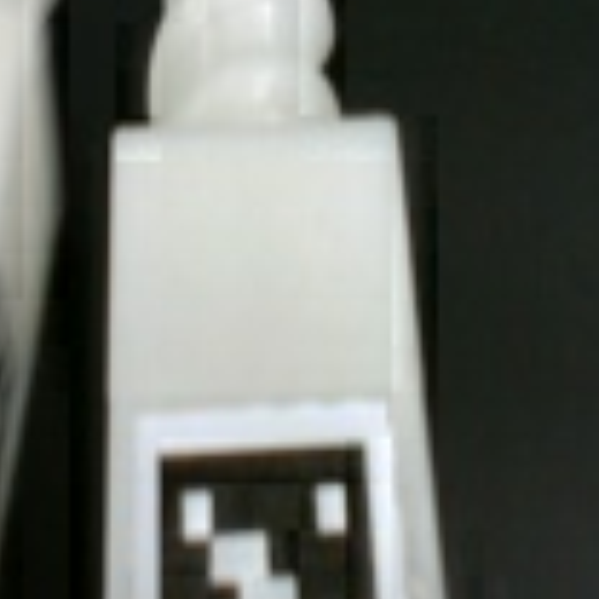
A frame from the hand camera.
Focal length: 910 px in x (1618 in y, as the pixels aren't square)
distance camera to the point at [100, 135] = 14.8 centimetres.
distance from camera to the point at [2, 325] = 11.7 centimetres.
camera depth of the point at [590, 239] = 15.4 centimetres.
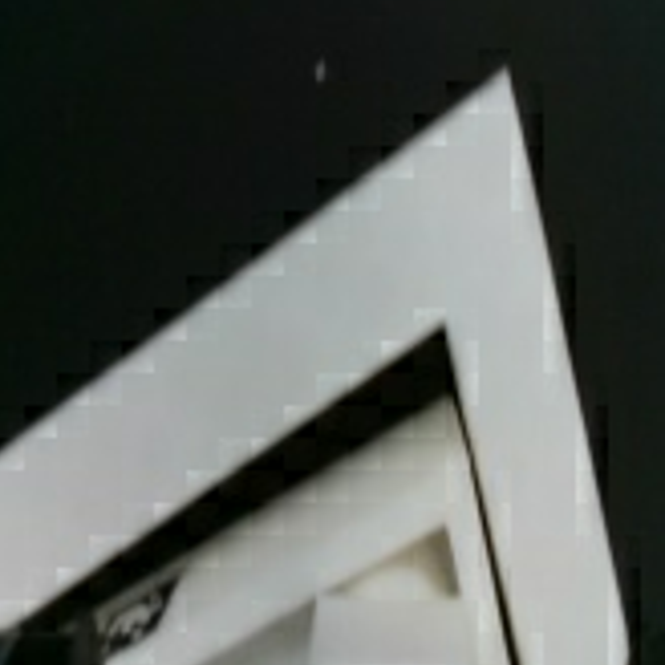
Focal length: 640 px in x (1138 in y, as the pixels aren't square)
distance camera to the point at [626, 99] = 14.6 centimetres.
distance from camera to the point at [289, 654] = 15.9 centimetres.
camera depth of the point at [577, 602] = 12.8 centimetres.
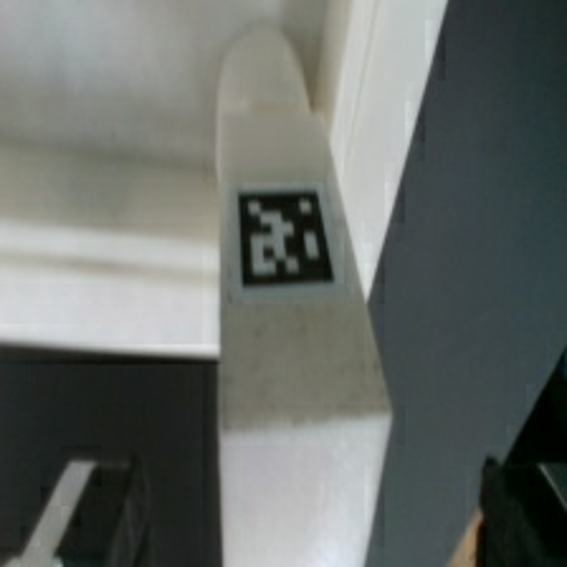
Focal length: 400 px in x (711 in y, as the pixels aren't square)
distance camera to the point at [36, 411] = 19.3 centimetres.
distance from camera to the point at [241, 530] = 8.4 centimetres.
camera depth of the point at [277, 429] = 7.5 centimetres.
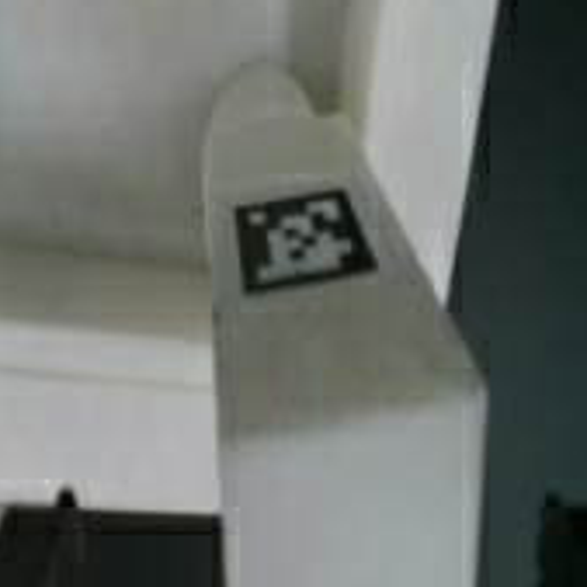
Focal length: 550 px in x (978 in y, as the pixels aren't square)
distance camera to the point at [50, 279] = 13.6 centimetres.
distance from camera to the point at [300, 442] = 6.1 centimetres.
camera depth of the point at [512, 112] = 16.5 centimetres.
